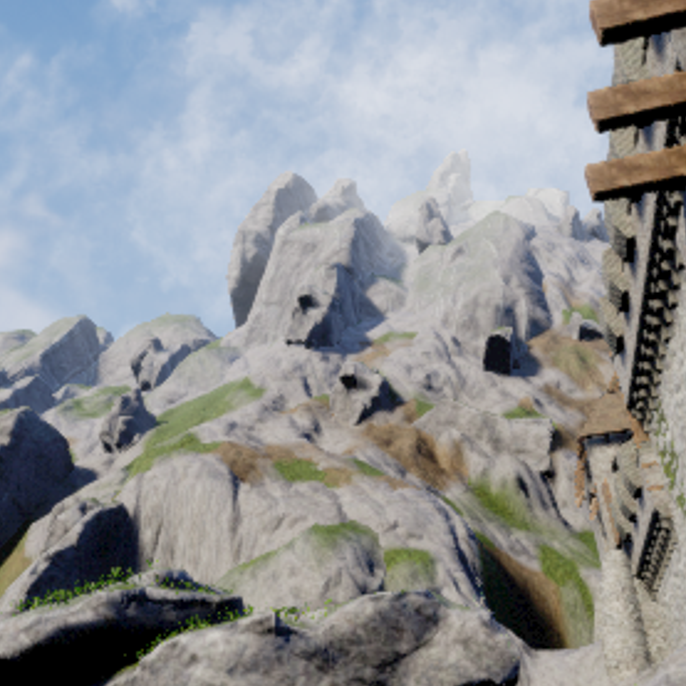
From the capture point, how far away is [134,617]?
27912 millimetres

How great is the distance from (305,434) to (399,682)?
134ft

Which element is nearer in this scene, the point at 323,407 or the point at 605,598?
the point at 605,598

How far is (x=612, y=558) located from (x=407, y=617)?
13.8 meters

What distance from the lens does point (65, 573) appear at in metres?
48.9

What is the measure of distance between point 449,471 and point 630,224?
4352 cm

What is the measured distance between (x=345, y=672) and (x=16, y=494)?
170 ft

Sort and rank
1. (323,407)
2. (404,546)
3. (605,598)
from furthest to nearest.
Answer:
1. (323,407)
2. (404,546)
3. (605,598)

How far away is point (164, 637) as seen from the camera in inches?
1121

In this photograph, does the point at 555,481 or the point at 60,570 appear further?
the point at 555,481

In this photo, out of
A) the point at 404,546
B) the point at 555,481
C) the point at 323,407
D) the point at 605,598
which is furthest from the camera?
the point at 323,407

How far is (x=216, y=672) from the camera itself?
25.1m

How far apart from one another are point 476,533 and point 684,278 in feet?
123

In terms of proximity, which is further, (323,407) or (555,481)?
(323,407)

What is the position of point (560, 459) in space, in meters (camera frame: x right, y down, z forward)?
(18.36, 9.65, 67.18)

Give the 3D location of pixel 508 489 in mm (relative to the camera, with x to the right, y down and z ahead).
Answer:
(13076, 11361, 62910)

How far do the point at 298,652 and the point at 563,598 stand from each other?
3095cm

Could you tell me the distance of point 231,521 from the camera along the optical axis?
52.2 m

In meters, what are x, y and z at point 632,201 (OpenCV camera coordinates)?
(8.41, -4.14, 22.88)

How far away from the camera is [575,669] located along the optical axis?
37397 millimetres

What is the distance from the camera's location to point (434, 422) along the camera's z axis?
71.1 m

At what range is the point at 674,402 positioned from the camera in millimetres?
25621

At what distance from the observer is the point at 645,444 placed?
30.9m
